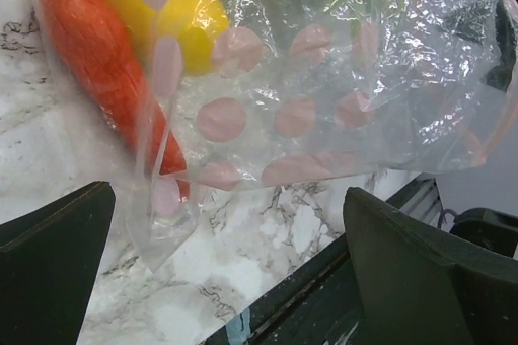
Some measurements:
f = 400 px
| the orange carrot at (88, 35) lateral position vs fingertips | 0.068 meters to the left. |
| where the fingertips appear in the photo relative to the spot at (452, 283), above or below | Above. |
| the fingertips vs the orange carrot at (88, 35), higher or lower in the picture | Lower. |
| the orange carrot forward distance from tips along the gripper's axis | 0.085 meters. |
